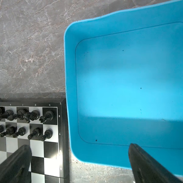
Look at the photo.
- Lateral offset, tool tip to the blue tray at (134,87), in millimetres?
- 95 millimetres right
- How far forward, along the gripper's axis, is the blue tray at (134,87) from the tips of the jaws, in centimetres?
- 10 centimetres
